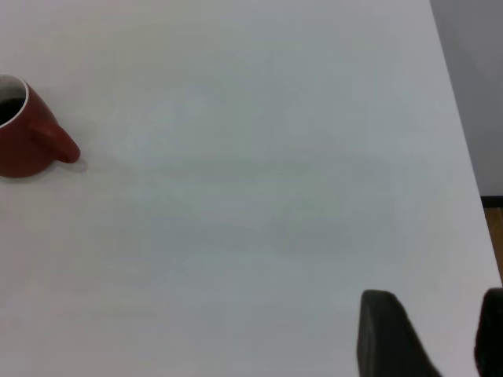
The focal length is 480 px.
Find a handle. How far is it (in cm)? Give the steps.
Position in the image: (48, 133)
Edges: (48, 147), (63, 131)
Size in the image = sqrt((63 - 48)**2 + (147 - 131)**2) = 22 px
Actual size ~ 2.4 cm
Depth = focal length * actual size / size in the image = 480 * 2.4 / 22 = 52.4 cm
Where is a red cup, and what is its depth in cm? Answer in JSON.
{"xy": [34, 140], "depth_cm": 49.7}
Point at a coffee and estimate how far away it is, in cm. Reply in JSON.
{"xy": [11, 106], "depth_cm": 51.9}
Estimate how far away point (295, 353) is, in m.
0.455
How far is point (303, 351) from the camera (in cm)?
45.6
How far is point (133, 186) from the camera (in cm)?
54.7
